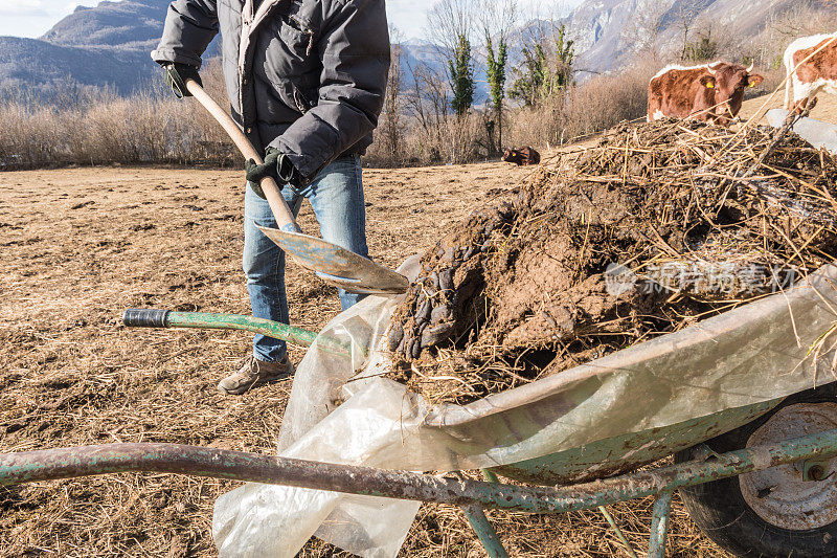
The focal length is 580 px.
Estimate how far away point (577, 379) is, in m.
1.170
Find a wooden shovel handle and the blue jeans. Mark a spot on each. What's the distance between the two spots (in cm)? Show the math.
Wooden shovel handle: pixel (248, 154), depth: about 189.3 cm
Blue jeans: pixel (271, 261), depth: about 234.0 cm
Difference in the image plane: about 33.7 cm
Depth difference = 234.0 - 189.3 = 44.7 cm
Distance = sqrt(difference in the image plane^2 + depth difference^2) = sqrt(33.7^2 + 44.7^2) = 56.0 cm
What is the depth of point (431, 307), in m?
1.387
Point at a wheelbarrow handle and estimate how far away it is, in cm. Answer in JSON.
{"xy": [231, 324], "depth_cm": 172.0}
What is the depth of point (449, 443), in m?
1.222
